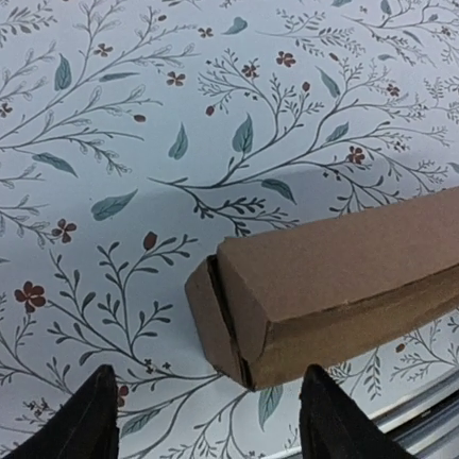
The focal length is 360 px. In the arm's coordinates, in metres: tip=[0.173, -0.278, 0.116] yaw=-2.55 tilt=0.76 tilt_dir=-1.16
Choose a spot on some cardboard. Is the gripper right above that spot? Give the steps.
Cardboard: pixel (322, 291)
Where the gripper would land: (177, 346)
Offset right in the picture ≈ 0.041 m
Offset up in the picture ≈ 0.028 m
Picture right, in the arm's axes = (cos(yaw), sin(yaw)) = (cos(-2.55), sin(-2.55)) = (-0.830, -0.558)
Picture up, in the arm's axes = (-sin(yaw), cos(yaw)) = (0.558, -0.830)
Move = offset right · picture right + offset up · picture up = 0.041 · (-0.830, -0.558) + 0.028 · (0.558, -0.830) = (-0.018, -0.046) m
Target = tip + move = (0.173, -0.278) + (-0.018, -0.046) = (0.155, -0.324) m
Distance to move = √((-0.018)² + (-0.046)²) = 0.049 m
Lined up (within 0.02 m)? 0.049 ≥ 0.02, so no
